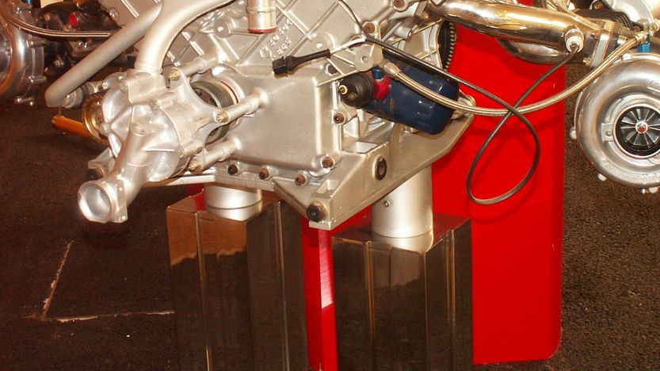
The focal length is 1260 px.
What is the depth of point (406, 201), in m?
1.800
